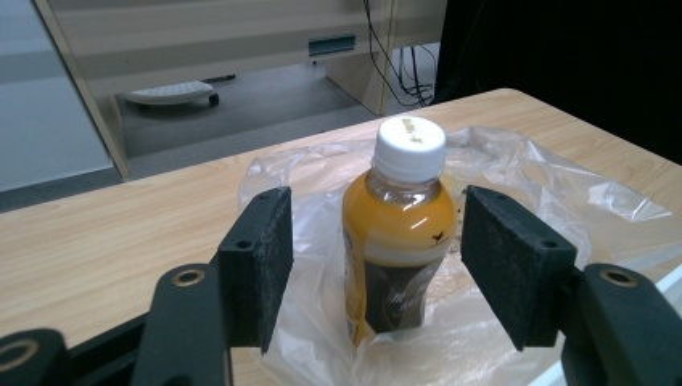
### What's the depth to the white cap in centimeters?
Approx. 14.1 cm.

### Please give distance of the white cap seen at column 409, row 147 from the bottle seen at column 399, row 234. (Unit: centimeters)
Approx. 3.9 cm.

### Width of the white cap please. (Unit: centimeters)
Approx. 2.9 cm.

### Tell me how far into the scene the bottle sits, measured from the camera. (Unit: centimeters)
Approx. 15.5 cm.

